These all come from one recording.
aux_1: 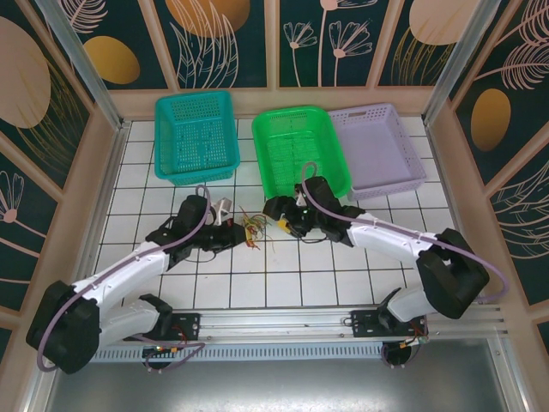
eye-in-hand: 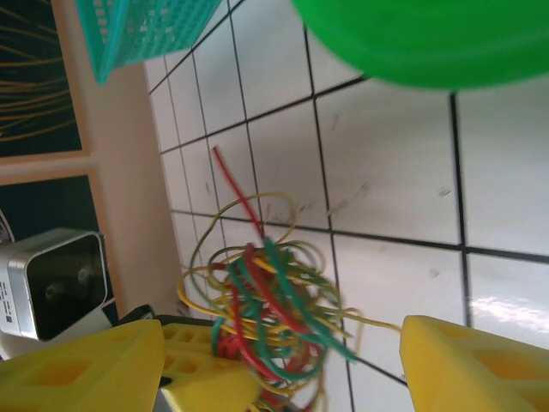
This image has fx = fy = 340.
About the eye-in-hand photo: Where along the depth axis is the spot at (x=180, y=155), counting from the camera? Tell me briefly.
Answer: It's about 19.6in away.
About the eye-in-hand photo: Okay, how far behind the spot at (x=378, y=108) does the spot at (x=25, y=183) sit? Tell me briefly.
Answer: by 13.7in
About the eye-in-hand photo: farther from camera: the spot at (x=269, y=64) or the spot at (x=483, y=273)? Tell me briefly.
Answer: The spot at (x=269, y=64) is deeper.
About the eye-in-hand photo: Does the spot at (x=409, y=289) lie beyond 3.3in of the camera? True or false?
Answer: true
